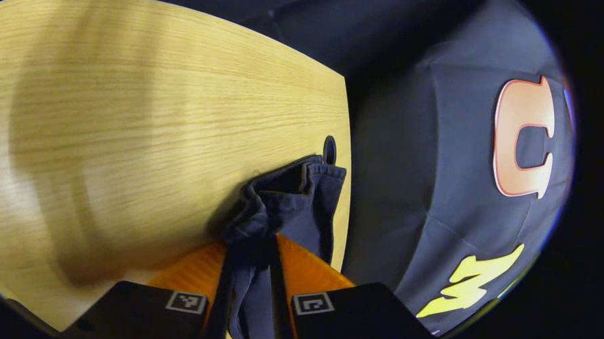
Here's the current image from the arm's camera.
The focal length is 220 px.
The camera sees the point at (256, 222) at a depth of 13.6 cm.
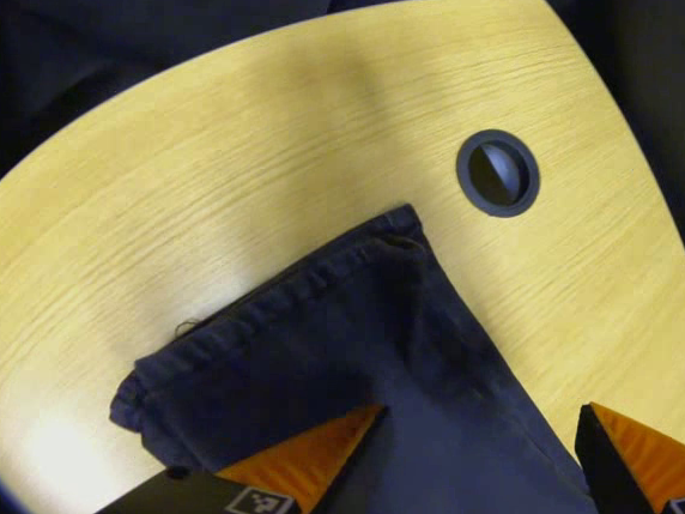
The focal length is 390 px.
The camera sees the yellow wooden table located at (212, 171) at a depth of 22.6 cm.
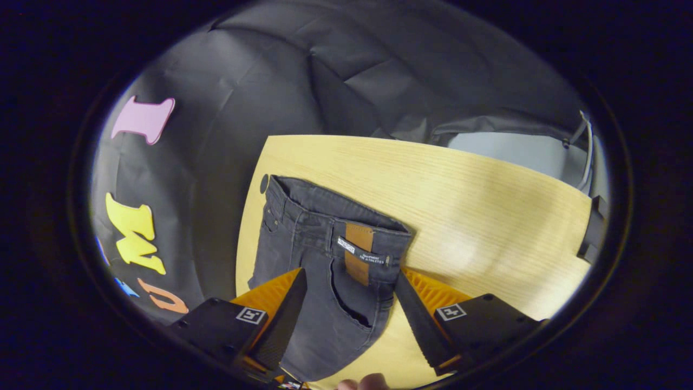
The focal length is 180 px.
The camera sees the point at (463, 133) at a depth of 73.0 cm.
